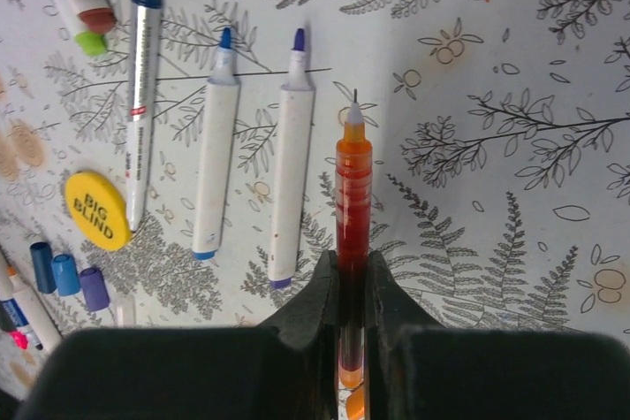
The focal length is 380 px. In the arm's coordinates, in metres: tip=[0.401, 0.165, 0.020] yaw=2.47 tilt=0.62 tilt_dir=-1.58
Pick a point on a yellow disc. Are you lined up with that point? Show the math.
Yellow disc: pixel (94, 202)
Spot straight below the gripper: (367, 243)
Offset right in the image ≈ -0.169 m
Offset up in the image ≈ -0.006 m, after correcting for the viewing angle (in raw pixels, the point is above the landing spot)
Image right, in the arm's axes = (cos(yaw), sin(yaw)) = (cos(2.47), sin(2.47)) = (-0.783, 0.622)
Image up, in the arm's axes = (-sin(yaw), cos(yaw)) = (-0.622, -0.783)
Move = offset right × image right + offset up × image up = -0.169 × (-0.783, 0.622) + (-0.006) × (-0.622, -0.783) = (0.136, -0.100) m
Goal = tip + move = (0.401, 0.165) + (0.136, -0.100) = (0.537, 0.065) m
Distance to move = √(0.136² + (-0.100)²) = 0.169 m
Lined up (within 0.02 m)? 0.169 ≥ 0.02, so no
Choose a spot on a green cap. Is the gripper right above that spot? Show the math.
Green cap: pixel (90, 40)
Spot straight below the gripper: (367, 243)
Offset right in the image ≈ -0.130 m
Offset up in the image ≈ 0.080 m
Image right, in the arm's axes = (cos(yaw), sin(yaw)) = (cos(2.47), sin(2.47)) = (-0.783, 0.622)
Image up, in the arm's axes = (-sin(yaw), cos(yaw)) = (-0.622, -0.783)
Move = offset right × image right + offset up × image up = -0.130 × (-0.783, 0.622) + 0.080 × (-0.622, -0.783) = (0.052, -0.144) m
Goal = tip + move = (0.401, 0.165) + (0.052, -0.144) = (0.453, 0.021) m
Distance to move = √(0.052² + (-0.144)²) = 0.153 m
Lined up (within 0.02 m)? 0.153 ≥ 0.02, so no
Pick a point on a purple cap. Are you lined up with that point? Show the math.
Purple cap: pixel (93, 283)
Spot straight below the gripper: (367, 243)
Offset right in the image ≈ -0.197 m
Offset up in the image ≈ -0.069 m
Image right, in the arm's axes = (cos(yaw), sin(yaw)) = (cos(2.47), sin(2.47)) = (-0.783, 0.622)
Image up, in the arm's axes = (-sin(yaw), cos(yaw)) = (-0.622, -0.783)
Move = offset right × image right + offset up × image up = -0.197 × (-0.783, 0.622) + (-0.069) × (-0.622, -0.783) = (0.197, -0.069) m
Goal = tip + move = (0.401, 0.165) + (0.197, -0.069) = (0.598, 0.096) m
Distance to move = √(0.197² + (-0.069)²) = 0.209 m
Lined up (within 0.02 m)? 0.209 ≥ 0.02, so no
